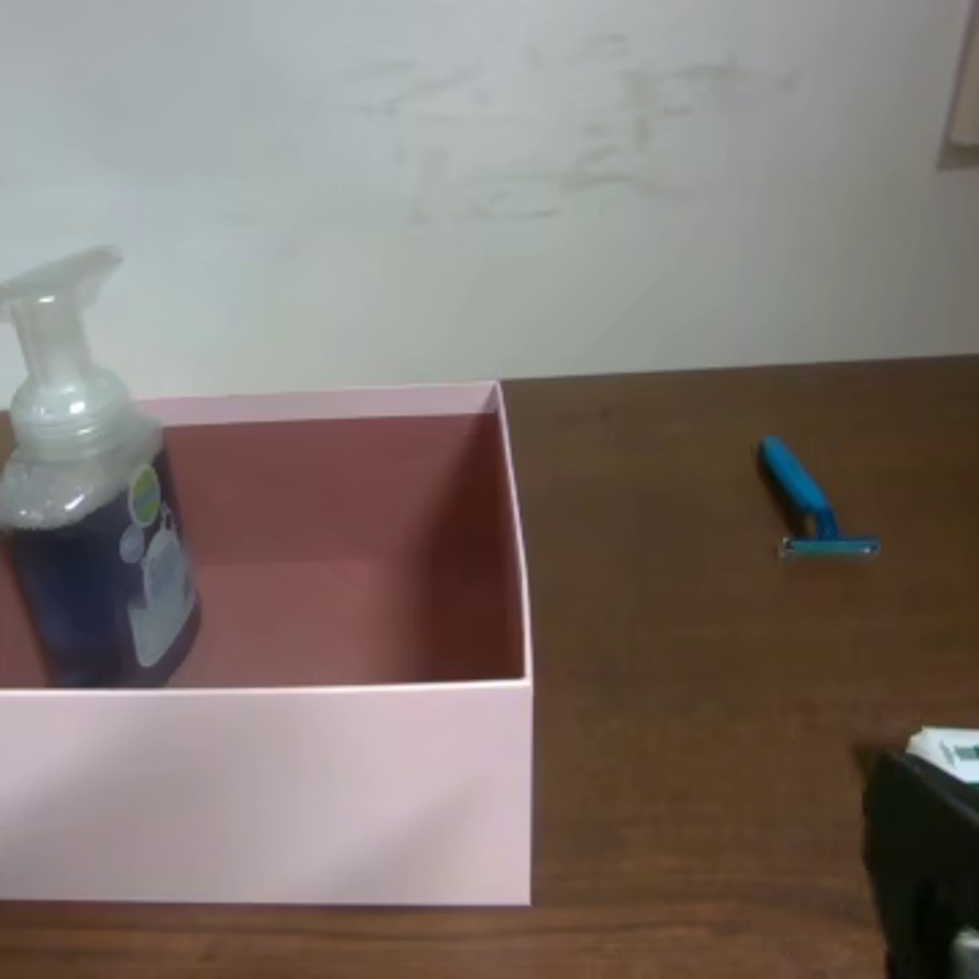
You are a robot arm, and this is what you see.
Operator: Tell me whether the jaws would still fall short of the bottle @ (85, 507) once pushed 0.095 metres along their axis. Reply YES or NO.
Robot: YES
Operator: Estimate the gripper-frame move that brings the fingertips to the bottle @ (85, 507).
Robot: Left 11.2 centimetres, down 6.6 centimetres and forward 21.1 centimetres
